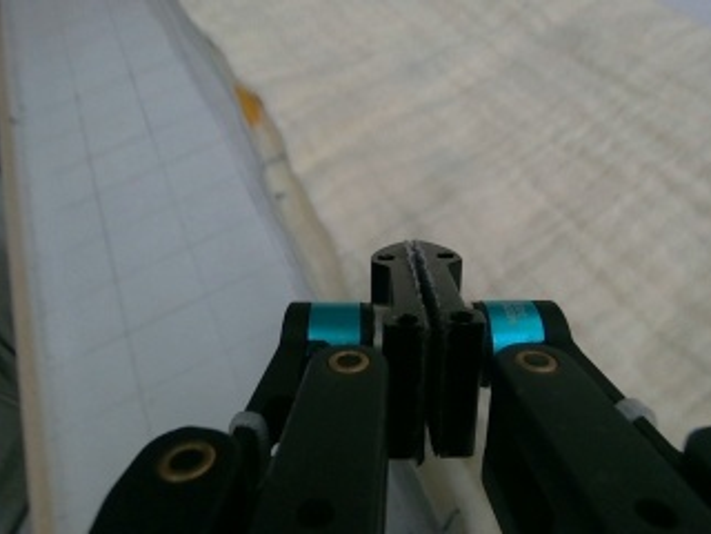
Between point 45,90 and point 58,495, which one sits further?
point 45,90

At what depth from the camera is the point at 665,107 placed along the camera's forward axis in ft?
0.510

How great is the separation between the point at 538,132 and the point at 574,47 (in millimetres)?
46

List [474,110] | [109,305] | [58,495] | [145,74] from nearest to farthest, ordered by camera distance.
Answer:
1. [58,495]
2. [109,305]
3. [474,110]
4. [145,74]

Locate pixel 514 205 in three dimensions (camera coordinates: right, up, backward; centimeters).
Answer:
(4.7, 1.8, -14.3)

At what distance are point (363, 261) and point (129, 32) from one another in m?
0.171

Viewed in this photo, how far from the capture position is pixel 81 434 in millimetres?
124

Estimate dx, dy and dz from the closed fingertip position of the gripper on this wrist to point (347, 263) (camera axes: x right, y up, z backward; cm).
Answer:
(-1.3, 0.7, -2.8)

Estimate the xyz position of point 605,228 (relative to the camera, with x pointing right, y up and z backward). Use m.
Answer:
(0.071, 0.011, -0.135)

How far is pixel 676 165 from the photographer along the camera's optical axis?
14.3 cm

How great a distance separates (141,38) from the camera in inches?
8.56

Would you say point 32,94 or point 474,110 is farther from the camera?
point 32,94

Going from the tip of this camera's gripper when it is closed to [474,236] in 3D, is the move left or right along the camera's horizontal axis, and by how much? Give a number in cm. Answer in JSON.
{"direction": "right", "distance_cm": 2.4}

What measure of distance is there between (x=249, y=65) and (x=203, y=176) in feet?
0.196

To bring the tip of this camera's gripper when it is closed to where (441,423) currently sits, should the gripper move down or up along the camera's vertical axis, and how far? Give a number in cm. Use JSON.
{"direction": "down", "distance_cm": 2.0}

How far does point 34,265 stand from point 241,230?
2.69 inches

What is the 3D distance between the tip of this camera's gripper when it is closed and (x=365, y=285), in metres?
0.024

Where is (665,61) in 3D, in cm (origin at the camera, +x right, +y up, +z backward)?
(10.9, 7.2, -16.7)

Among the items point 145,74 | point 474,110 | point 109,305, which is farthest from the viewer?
point 145,74

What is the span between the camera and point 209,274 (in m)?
0.144

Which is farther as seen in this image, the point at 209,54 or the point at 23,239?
the point at 209,54

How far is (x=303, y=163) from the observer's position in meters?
0.163

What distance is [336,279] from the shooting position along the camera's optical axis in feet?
0.452

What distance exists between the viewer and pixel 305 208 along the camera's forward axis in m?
0.153

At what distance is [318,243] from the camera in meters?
0.145

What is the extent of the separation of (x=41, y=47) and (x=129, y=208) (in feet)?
0.408

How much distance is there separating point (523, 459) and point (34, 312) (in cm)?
14.4
